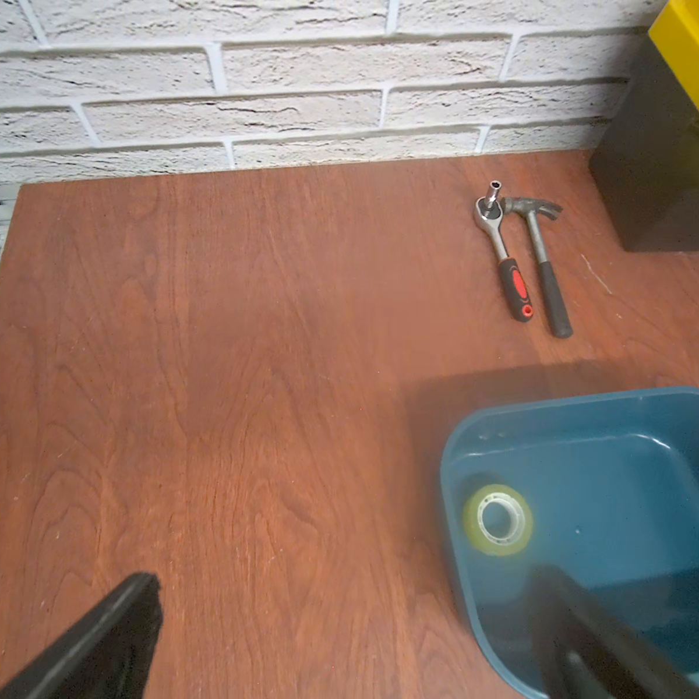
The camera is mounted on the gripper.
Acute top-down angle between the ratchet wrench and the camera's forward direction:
7 deg
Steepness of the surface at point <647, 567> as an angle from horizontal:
1 deg
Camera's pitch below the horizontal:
63 deg
